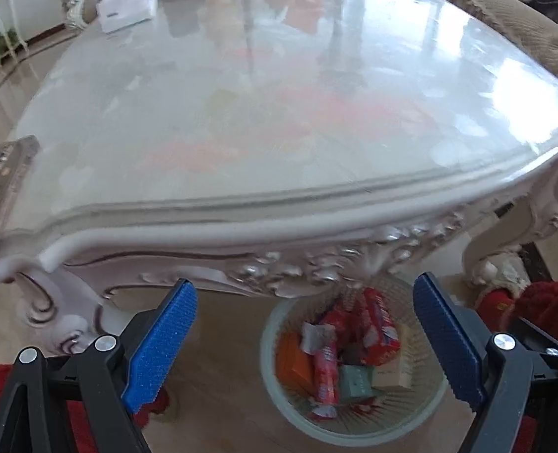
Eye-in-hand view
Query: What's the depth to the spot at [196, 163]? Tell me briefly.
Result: The camera is separated from the spot at [196, 163] by 7.1 inches.
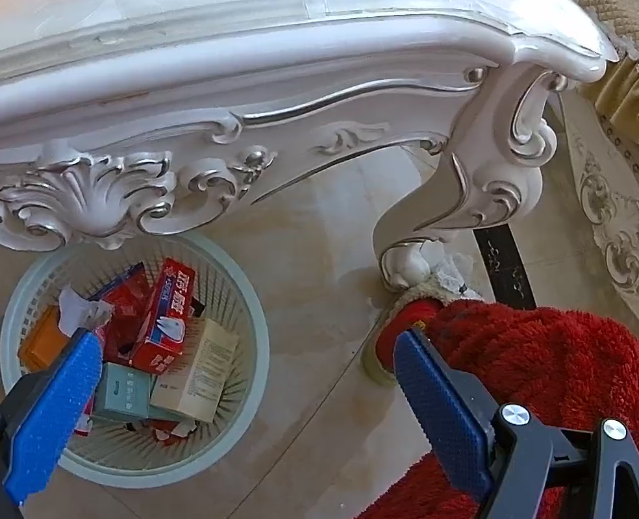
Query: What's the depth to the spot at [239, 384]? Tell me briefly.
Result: The camera is separated from the spot at [239, 384] by 14.2 inches.
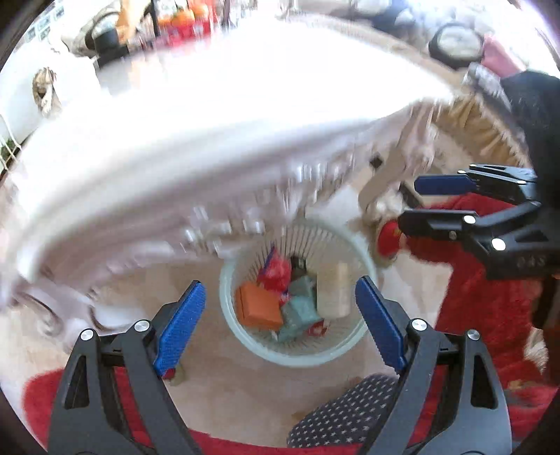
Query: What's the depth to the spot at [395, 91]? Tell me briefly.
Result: The camera is separated from the spot at [395, 91] by 6.6 inches.
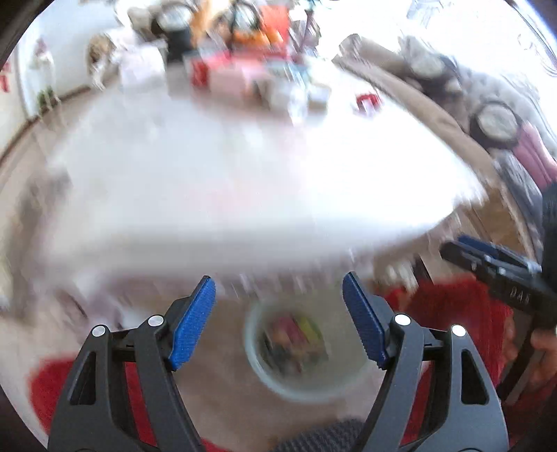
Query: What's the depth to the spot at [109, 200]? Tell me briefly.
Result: The camera is separated from the spot at [109, 200] by 5.1 inches.
